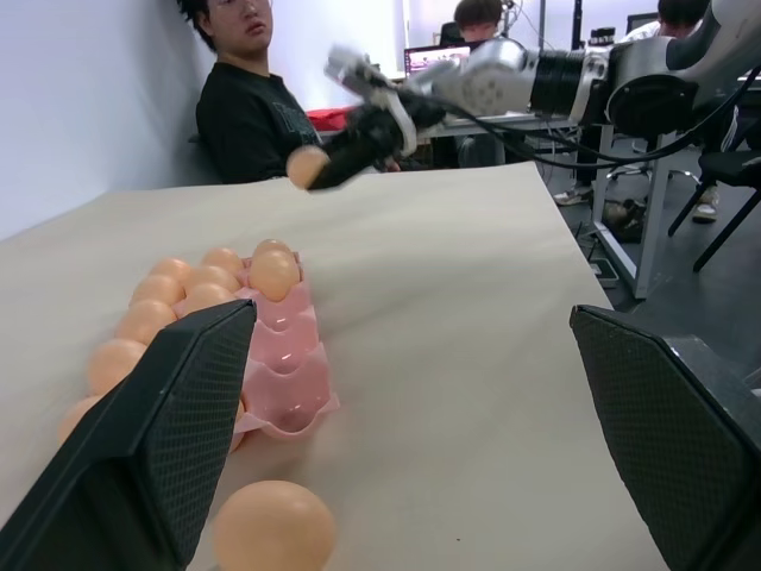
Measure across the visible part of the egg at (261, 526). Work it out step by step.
Actual span ≈ 5.0 cm
Edges: (214, 526), (334, 526)
Apparent span = 334 - 214 = 120 px
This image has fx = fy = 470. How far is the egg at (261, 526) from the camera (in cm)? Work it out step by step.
Depth = focal length · actual span / apparent span = 470 · 5.0 / 120 = 19.6 cm
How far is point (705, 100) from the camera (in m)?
0.360
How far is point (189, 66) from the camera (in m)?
1.059
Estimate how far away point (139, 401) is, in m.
0.062
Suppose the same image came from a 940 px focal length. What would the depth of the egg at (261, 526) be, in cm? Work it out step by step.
Depth = focal length · actual span / apparent span = 940 · 5.0 / 120 = 39.2 cm
